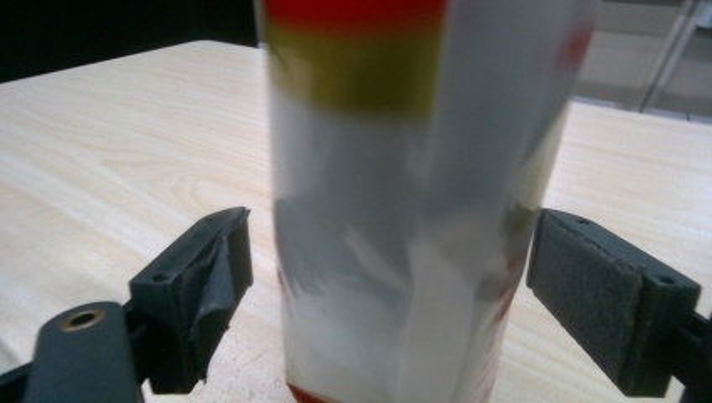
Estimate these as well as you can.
In this image, the depth of pixel (220, 224) is roughly 8.5cm.
The picture puts pixel (71, 318) at a depth of 6.1cm.
Pixel (246, 308) lies at roughly 17.7cm from the camera.
The distance between the lens and pixel (650, 333) is 6.4cm.
Pixel (246, 308) lies at a distance from pixel (71, 318) of about 12.0cm.
As far as I can tell, pixel (128, 101) is 39.1cm from the camera.
